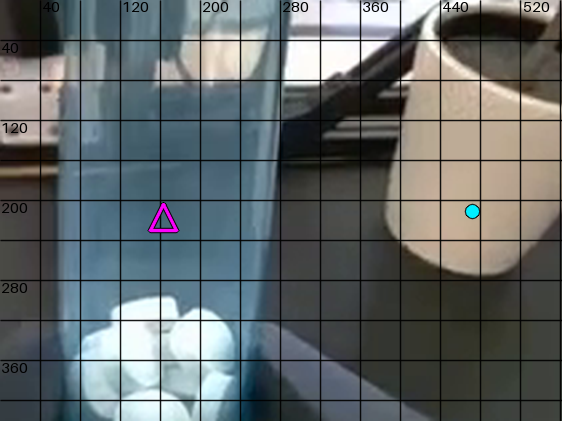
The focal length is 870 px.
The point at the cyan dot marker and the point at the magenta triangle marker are 49.5 centimeters apart.
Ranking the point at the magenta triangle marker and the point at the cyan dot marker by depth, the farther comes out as the point at the cyan dot marker.
